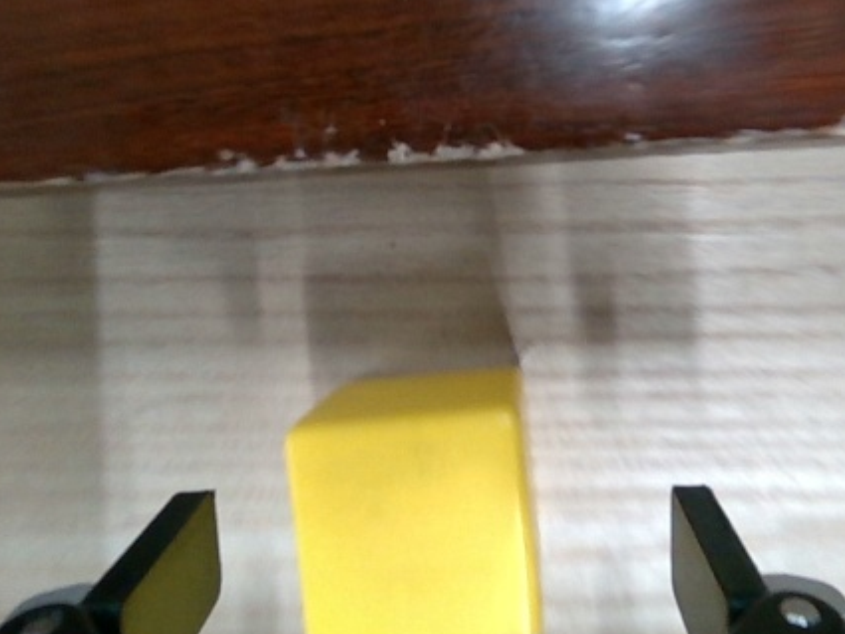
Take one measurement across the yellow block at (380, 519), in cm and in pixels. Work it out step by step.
Actual size ≈ 4.6 cm
Endpoints: (295, 528), (531, 504)
Size in pixels = √((531 − 295)² + (528 − 504)²) = 237 px
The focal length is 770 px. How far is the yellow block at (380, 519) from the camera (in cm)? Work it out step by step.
Depth = focal length × actual size / size in pixels = 770 × 4.6 / 237 = 14.9 cm
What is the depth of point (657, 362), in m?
0.200
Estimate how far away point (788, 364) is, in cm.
19.7
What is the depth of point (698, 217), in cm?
20.1
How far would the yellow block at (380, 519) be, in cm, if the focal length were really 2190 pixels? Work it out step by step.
Depth = focal length × actual size / size in pixels = 2190 × 4.6 / 237 = 42.5 cm
